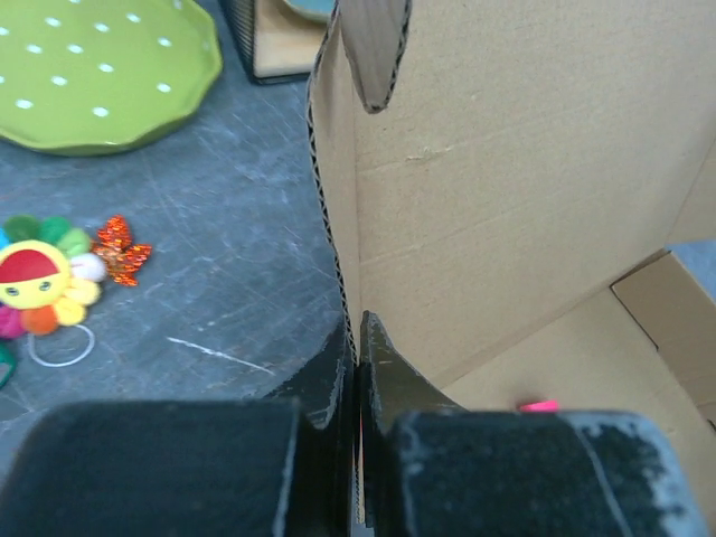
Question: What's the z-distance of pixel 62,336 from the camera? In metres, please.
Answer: It's 0.250 m away.

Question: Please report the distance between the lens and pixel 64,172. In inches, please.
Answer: Its depth is about 11.5 in.

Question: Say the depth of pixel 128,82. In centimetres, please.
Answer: Roughly 32.5 cm from the viewpoint.

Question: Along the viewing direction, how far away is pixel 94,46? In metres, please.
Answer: Its depth is about 0.332 m.

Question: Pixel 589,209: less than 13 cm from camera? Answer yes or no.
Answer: no

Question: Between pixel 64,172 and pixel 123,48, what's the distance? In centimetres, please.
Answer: Best guess: 11.6 cm.

